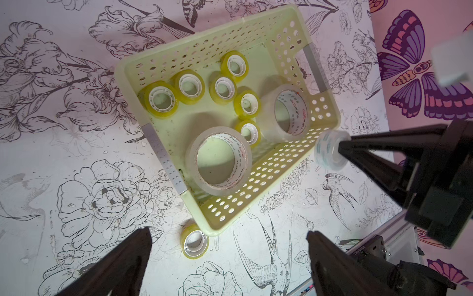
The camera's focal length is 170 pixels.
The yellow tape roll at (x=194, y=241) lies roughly 20 cm from the fingertips.
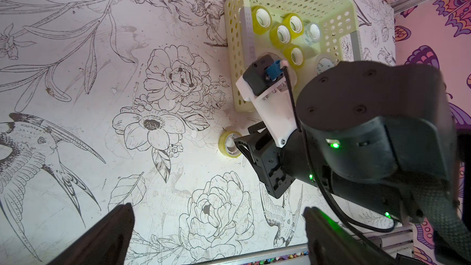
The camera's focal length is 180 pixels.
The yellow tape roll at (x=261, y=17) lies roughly 36 cm from the fingertips.
